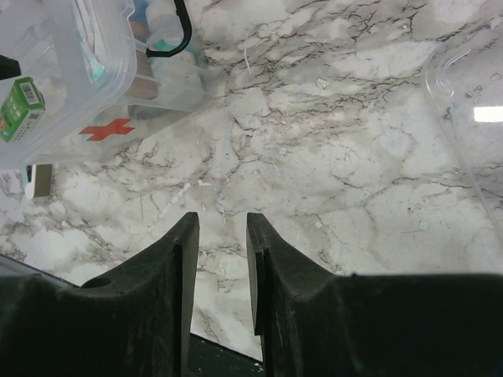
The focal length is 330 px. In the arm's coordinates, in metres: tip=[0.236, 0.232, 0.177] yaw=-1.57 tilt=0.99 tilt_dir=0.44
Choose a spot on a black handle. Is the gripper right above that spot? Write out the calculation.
Black handle: pixel (187, 18)
Going straight down, the gripper lands at: (326, 195)
Gap right in the image ~ -0.089 m
Gap up in the image ~ 0.143 m
Image right, in the arm's axes = (cos(yaw), sin(yaw)) = (cos(-1.57), sin(-1.57)) = (0.001, -1.000)
Image up, in the arm's axes = (-sin(yaw), cos(yaw)) = (1.000, 0.001)
Move = gap right * image right + gap up * image up = -0.089 * (0.001, -1.000) + 0.143 * (1.000, 0.001) = (0.143, 0.089) m
Goal = tip + move = (0.236, 0.232) + (0.143, 0.089) = (0.379, 0.321) m
Distance to move = sqrt(0.143**2 + 0.089**2) = 0.168 m
Lined up (within 0.02 m)? 0.168 >= 0.02, so no
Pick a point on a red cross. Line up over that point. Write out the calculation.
Red cross: pixel (116, 127)
Going straight down, the gripper lands at: (326, 195)
Gap right in the image ~ -0.196 m
Gap up in the image ~ 0.066 m
Image right, in the arm's axes = (cos(yaw), sin(yaw)) = (cos(-1.57), sin(-1.57)) = (0.001, -1.000)
Image up, in the arm's axes = (-sin(yaw), cos(yaw)) = (1.000, 0.001)
Move = gap right * image right + gap up * image up = -0.196 * (0.001, -1.000) + 0.066 * (1.000, 0.001) = (0.066, 0.196) m
Goal = tip + move = (0.236, 0.232) + (0.066, 0.196) = (0.302, 0.428) m
Distance to move = sqrt(0.066**2 + 0.196**2) = 0.207 m
Already lined up (within 0.02 m)? 0.207 >= 0.02, so no
